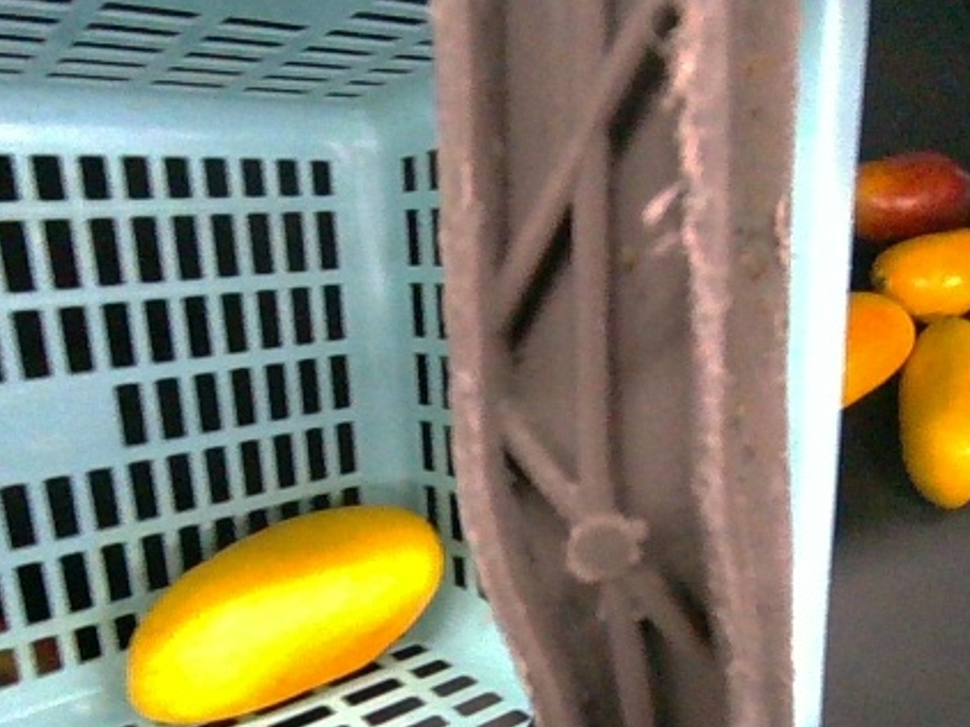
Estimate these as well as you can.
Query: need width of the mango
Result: 58 millimetres.
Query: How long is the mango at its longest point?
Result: 114 millimetres.
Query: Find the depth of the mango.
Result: 303 millimetres.
